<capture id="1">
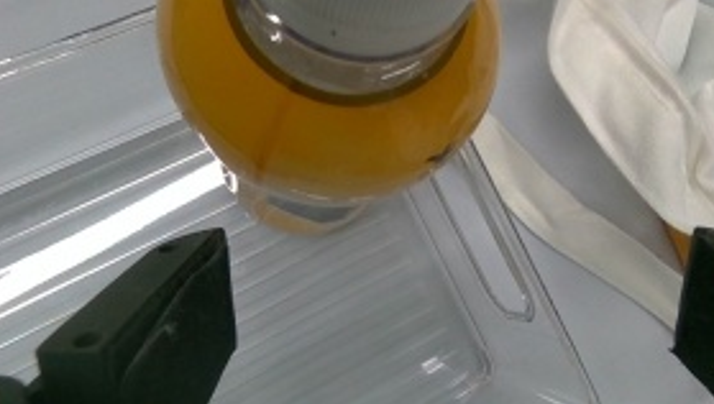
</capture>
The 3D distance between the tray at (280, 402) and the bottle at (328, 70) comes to 0.17m.
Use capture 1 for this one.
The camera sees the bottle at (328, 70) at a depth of 0.08m.
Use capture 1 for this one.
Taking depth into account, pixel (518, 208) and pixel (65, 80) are 0.19m apart.
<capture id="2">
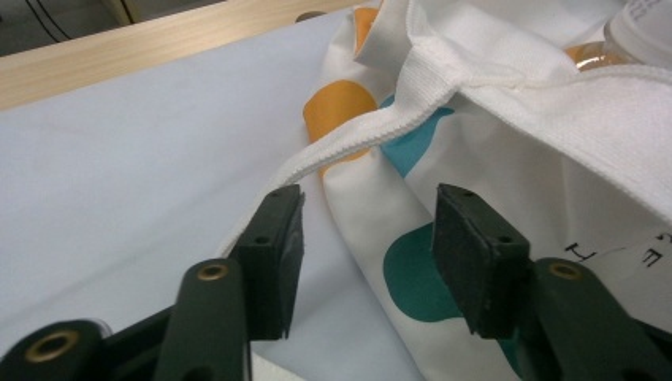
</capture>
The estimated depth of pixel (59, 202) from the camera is 0.22m.
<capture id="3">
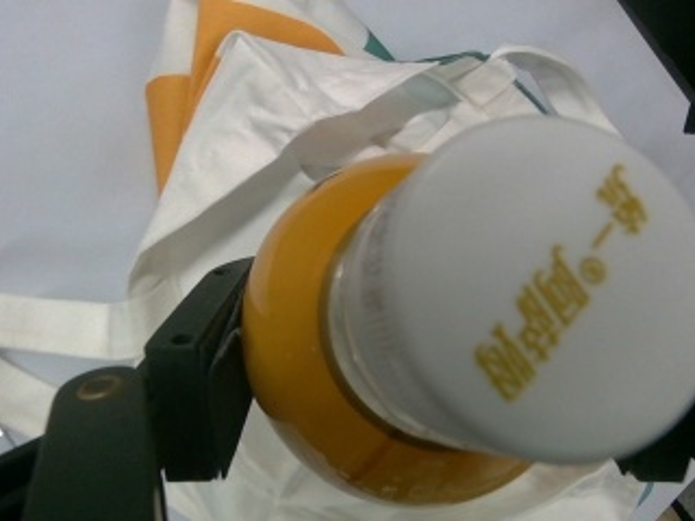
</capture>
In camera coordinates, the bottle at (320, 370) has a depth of 0.07m.
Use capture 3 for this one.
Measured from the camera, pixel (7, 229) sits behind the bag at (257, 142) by 0.06m.
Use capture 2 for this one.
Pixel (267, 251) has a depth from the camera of 0.07m.
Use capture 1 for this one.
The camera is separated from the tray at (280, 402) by 0.22m.
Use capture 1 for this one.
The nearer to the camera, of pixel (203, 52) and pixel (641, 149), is pixel (203, 52).
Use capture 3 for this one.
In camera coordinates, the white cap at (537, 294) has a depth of 0.04m.
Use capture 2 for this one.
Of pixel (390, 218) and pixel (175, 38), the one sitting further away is pixel (175, 38).
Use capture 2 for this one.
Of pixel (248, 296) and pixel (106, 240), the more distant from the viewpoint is pixel (106, 240).
